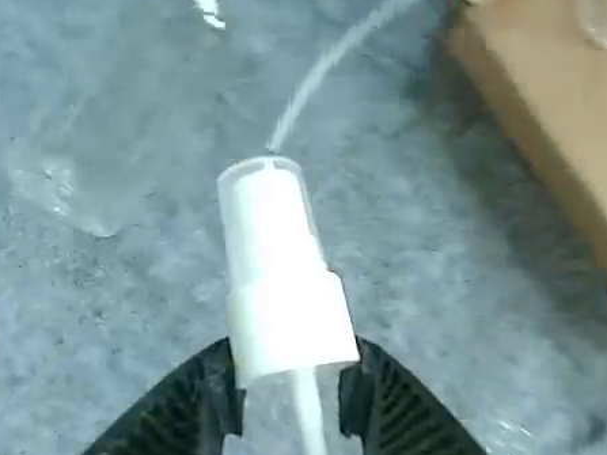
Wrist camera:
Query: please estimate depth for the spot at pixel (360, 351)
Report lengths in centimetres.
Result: ~11.6cm
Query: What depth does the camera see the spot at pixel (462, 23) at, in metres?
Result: ~0.197m
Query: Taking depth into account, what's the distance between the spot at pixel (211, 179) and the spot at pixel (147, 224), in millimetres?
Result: ~29mm
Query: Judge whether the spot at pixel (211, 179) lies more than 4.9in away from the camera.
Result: Yep
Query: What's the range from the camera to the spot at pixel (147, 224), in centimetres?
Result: ~23.1cm
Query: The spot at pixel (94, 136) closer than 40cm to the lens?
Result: Yep
